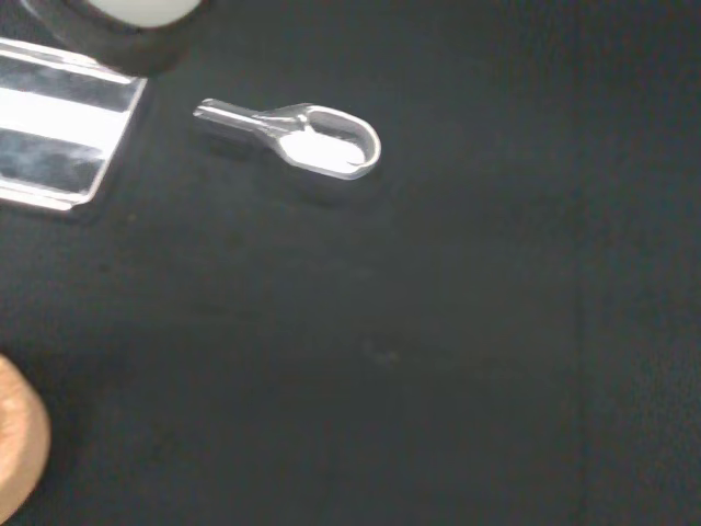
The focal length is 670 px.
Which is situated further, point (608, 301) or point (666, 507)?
point (608, 301)

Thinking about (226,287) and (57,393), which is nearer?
(57,393)

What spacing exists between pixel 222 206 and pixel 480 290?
0.479 feet

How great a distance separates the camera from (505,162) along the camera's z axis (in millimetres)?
401

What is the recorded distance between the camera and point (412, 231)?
1.213ft

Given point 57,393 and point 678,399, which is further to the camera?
point 678,399

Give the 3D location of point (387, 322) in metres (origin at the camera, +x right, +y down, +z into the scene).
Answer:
(0.017, 0.030, 0.341)

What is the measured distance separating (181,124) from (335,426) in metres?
0.196

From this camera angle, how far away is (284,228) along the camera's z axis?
0.362m

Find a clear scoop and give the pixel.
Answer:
(318, 138)

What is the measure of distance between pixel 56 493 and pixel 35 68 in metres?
0.243

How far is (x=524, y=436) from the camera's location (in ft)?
1.053

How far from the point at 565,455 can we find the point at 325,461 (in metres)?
0.114

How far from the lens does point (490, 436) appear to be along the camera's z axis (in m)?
0.319

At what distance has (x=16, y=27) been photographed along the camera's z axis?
40.4cm

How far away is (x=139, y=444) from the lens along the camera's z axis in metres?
0.299

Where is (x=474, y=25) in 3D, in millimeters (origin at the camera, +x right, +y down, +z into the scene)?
(82, -161, 454)

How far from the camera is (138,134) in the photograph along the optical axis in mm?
380
